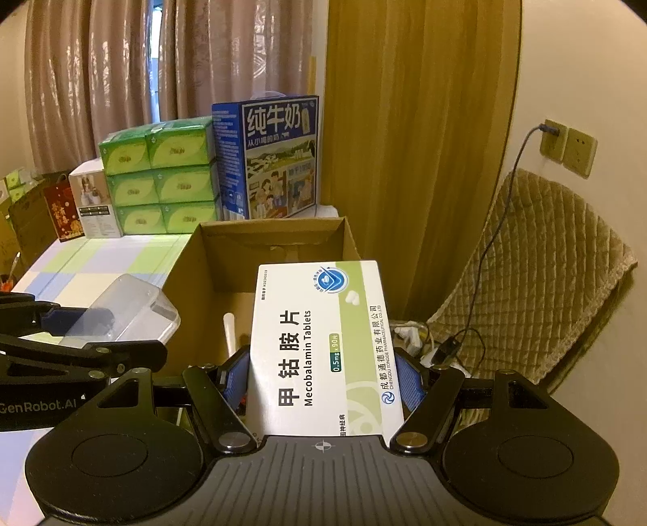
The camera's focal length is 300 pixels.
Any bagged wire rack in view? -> No
